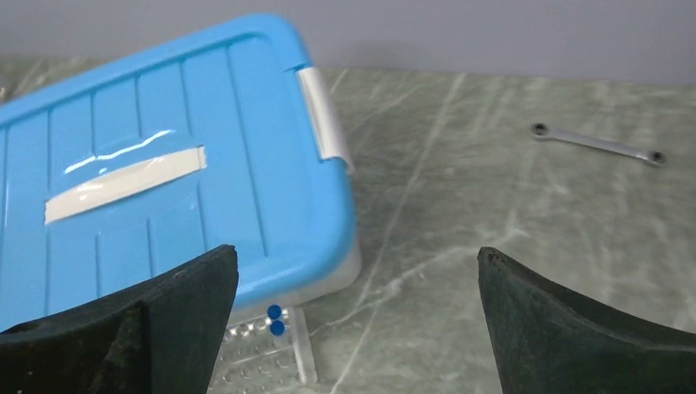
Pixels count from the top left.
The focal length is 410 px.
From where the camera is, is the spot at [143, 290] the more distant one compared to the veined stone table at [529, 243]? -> no
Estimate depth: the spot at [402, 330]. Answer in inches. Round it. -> approximately 16 in
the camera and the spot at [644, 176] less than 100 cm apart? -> yes
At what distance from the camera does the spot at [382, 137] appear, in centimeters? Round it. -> approximately 49 cm
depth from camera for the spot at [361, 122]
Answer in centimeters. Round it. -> approximately 51 cm
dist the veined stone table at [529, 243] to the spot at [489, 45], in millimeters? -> approximately 225 mm
